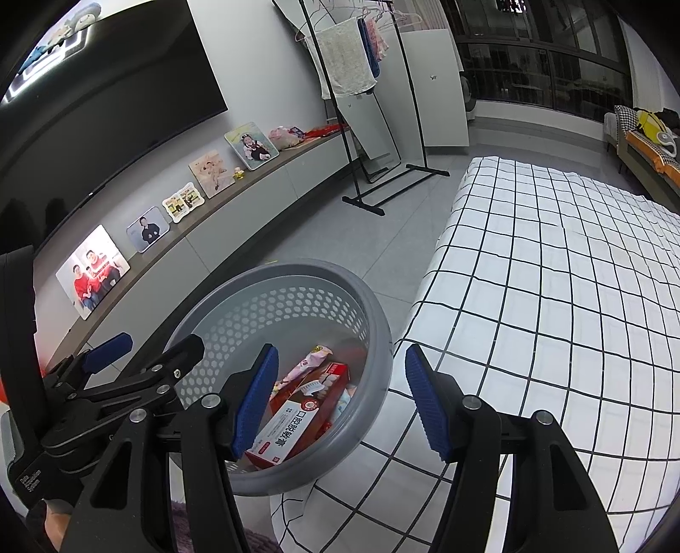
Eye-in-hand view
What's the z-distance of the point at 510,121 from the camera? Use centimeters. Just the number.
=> 199.5
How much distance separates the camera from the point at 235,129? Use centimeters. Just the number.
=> 101.4
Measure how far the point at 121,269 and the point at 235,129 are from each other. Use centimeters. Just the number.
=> 81.6
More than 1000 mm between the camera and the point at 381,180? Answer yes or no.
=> yes
